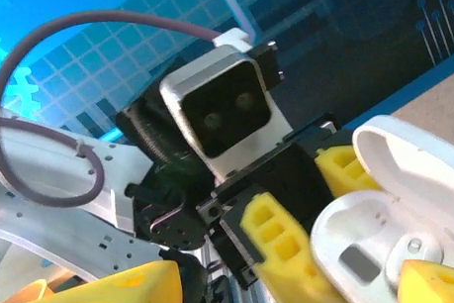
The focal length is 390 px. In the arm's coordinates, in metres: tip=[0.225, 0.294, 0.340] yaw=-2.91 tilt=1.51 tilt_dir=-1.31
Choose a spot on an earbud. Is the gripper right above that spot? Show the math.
Earbud: pixel (421, 246)
Going straight down, the gripper lands: below the picture
Offset right in the picture ≈ 0.030 m
Offset up in the picture ≈ 0.031 m
Picture right, in the arm's axes = (cos(yaw), sin(yaw)) = (cos(-2.91), sin(-2.91)) = (-0.973, -0.230)
Picture up, in the arm's axes = (-sin(yaw), cos(yaw)) = (0.230, -0.973)
Move = offset right × picture right + offset up × picture up = 0.030 × (-0.973, -0.230) + 0.031 × (0.230, -0.973) = (-0.022, -0.037) m
Target = tip + move = (0.225, 0.294) + (-0.022, -0.037) = (0.203, 0.257) m
Length of the move = √((-0.022)² + (-0.037)²) = 0.043 m
Lined up (within 0.02 m)? 0.043 ≥ 0.02, so no
